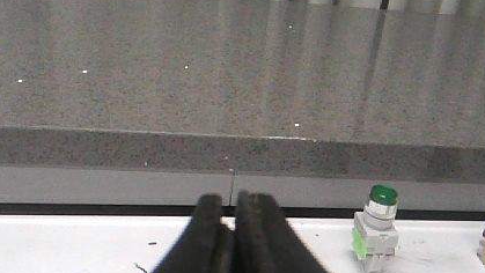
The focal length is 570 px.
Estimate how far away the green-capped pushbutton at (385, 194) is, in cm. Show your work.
Actual size ≈ 2.4 cm
Edge pixels: (370, 191), (397, 198)
Size in the image = √((397 - 370)² + (198 - 191)²) = 28 px
Depth = focal length × actual size / size in the image = 570 × 2.4 / 28 = 48.9 cm
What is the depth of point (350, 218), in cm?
61.7
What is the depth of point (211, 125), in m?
0.571
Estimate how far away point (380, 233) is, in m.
0.509
